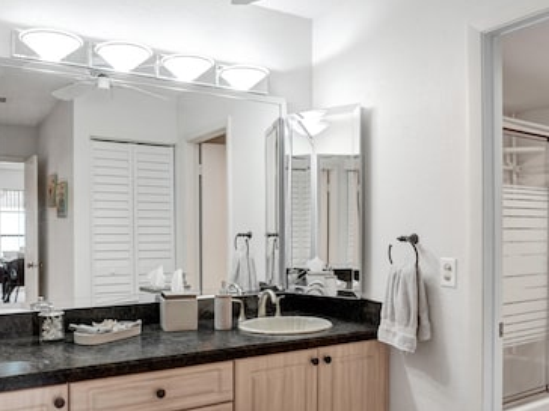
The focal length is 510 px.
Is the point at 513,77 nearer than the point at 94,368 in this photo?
No

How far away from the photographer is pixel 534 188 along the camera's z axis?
324 cm

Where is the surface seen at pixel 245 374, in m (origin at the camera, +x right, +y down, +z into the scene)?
(-0.12, 0.65, 1.90)

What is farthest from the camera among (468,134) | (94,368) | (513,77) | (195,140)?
(513,77)

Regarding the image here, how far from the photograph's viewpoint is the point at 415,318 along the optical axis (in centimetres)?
208

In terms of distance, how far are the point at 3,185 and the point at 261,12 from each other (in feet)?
5.13

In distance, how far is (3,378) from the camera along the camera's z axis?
1.44 m

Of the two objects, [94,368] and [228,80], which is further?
[228,80]

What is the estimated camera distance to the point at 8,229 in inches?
77.0

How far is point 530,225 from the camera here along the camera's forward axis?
322cm

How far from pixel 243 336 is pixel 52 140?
115 centimetres

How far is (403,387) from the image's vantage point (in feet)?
7.47

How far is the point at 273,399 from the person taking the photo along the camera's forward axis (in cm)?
197

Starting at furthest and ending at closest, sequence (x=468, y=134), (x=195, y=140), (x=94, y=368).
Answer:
(x=195, y=140) → (x=468, y=134) → (x=94, y=368)

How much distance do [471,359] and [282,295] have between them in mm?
1021

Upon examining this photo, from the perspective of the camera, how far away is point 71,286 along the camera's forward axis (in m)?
2.08

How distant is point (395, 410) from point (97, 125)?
73.2 inches

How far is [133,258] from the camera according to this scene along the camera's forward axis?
225 centimetres

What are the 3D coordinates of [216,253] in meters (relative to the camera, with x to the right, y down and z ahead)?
(-0.29, 0.24, 2.48)

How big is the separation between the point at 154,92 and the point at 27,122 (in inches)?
23.3

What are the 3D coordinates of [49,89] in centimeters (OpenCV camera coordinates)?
(-96, -49, 210)

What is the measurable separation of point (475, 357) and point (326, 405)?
2.04 feet

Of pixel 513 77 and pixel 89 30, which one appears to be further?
pixel 513 77
